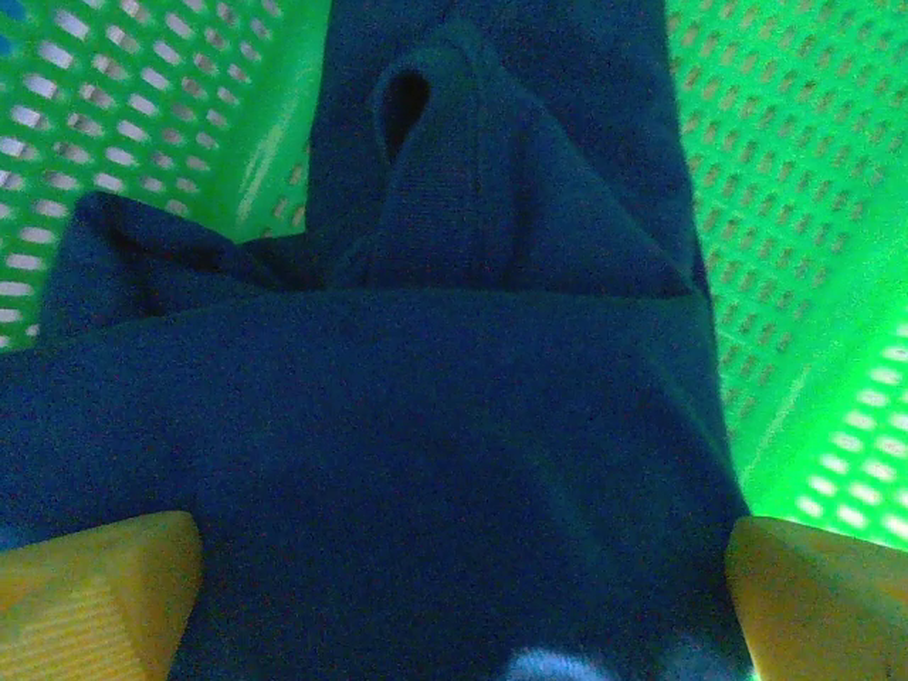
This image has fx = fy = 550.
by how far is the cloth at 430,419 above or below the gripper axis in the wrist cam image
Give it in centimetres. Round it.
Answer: About 2 cm up.
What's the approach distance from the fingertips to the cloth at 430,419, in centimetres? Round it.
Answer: That'd be 1 cm.
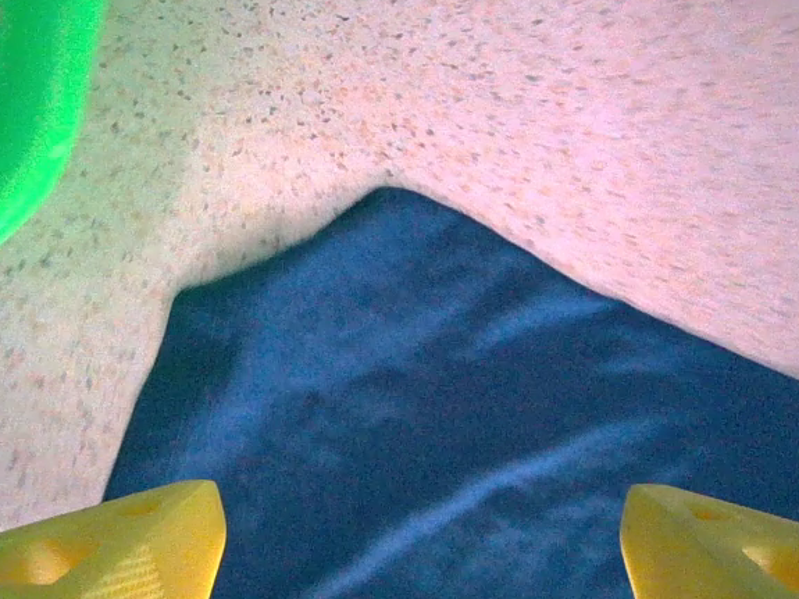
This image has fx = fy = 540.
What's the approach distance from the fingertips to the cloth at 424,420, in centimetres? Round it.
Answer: That'd be 14 cm.
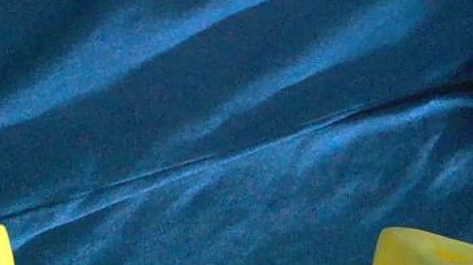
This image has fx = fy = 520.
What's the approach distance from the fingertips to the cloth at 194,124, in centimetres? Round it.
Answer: That'd be 13 cm.
